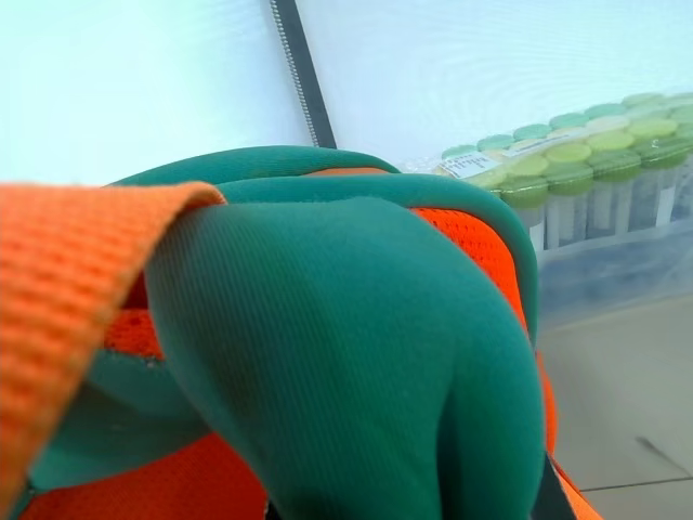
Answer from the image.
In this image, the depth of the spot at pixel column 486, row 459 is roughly 6 cm.
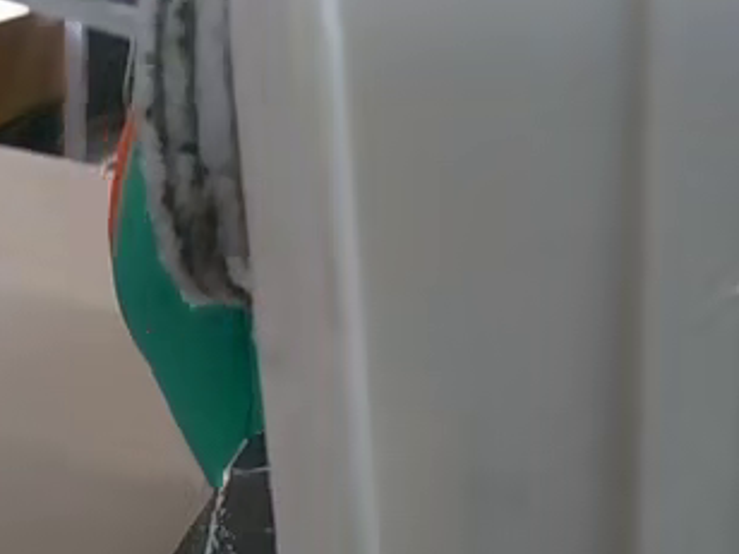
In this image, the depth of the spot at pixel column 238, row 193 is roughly 6 cm.
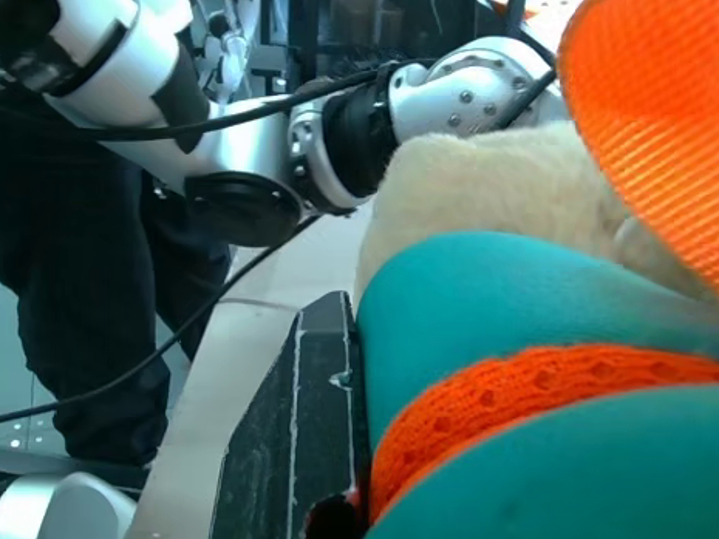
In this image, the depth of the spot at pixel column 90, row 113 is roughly 28 cm.
